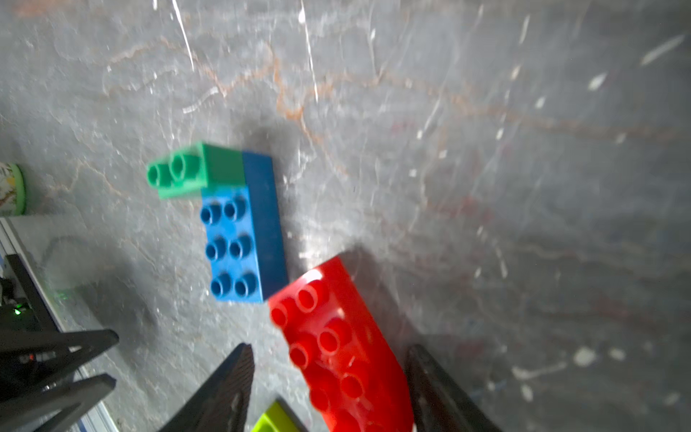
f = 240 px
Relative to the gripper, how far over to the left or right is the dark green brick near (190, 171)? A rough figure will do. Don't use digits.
left five centimetres
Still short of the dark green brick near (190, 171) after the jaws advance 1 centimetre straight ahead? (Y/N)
Y
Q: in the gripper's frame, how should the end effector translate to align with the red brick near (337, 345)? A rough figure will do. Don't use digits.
right zero centimetres, then up one centimetre
